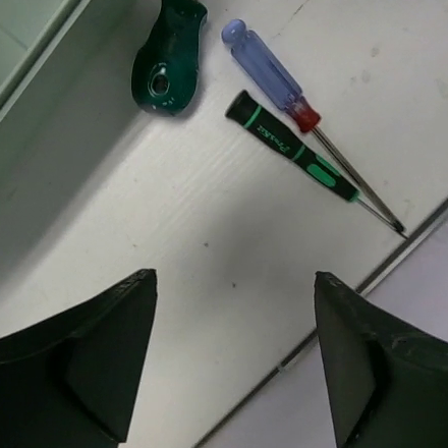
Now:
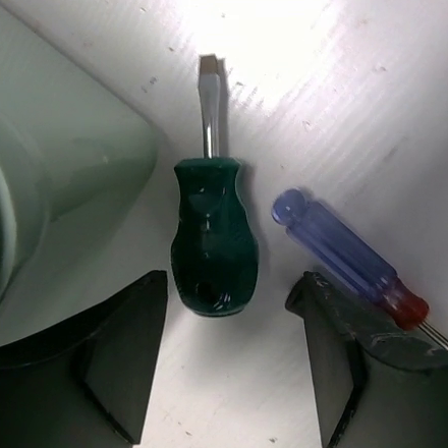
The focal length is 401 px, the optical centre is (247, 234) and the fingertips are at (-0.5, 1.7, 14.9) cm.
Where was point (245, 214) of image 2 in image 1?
[198, 51]
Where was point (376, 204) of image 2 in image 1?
[288, 43]
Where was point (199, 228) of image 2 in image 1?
[168, 39]
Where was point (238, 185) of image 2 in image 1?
[201, 27]
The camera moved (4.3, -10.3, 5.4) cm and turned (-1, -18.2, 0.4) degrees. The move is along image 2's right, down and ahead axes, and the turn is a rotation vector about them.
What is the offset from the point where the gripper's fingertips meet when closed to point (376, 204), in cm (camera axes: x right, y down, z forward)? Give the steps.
Same point in image 1: (288, 43)
Lens distortion: small
Corrected for the turn = (288, 43) rotated by (1, 18.2, -0.4) degrees = (425, 16)
Shift in y = 16 - 204 = -188 px
Pixels from centre = 16 - 234 = -218 px
Depth = (focal length · move down - pixels from centre · move ahead) / shift = (401 · (-10.3) - (-218) · 5.4) / (-188) = (-4130.3 - (-1177.2)) / (-188) = -2953.1 / (-188) = 15.7 cm
Right of the camera = (x - centre x) · depth / focal length = (376 - 247) · 15.7 / 401 = 5.1 cm
Down from the camera = (y - centre y) · depth / focal length = (204 - 234) · 15.7 / 401 = -1.2 cm
Offset = (right, down, depth) - fingertips = (5.1, -1.2, 15.7) - (-0.5, 1.7, 14.9) = (5.6, -2.9, 0.8) cm
Between the fingers? no
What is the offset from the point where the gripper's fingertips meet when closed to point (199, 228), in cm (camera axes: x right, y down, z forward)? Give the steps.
Same point in image 1: (168, 39)
Lens distortion: small
Corrected for the turn = (168, 39) rotated by (1, 18.2, -0.4) degrees = (295, 33)
Shift in y = 33 - 228 = -195 px
Pixels from centre = 33 - 234 = -201 px
Depth = (focal length · move down - pixels from centre · move ahead) / shift = (401 · (-10.3) - (-201) · 5.4) / (-195) = (-4130.3 - (-1085.4)) / (-195) = -3044.9 / (-195) = 15.6 cm
Right of the camera = (x - centre x) · depth / focal length = (199 - 247) · 15.6 / 401 = -1.9 cm
Down from the camera = (y - centre y) · depth / focal length = (228 - 234) · 15.6 / 401 = -0.2 cm
Offset = (right, down, depth) - fingertips = (-1.9, -0.2, 15.6) - (-0.5, 1.7, 14.9) = (-1.4, -1.9, 0.7) cm
Between the fingers? no
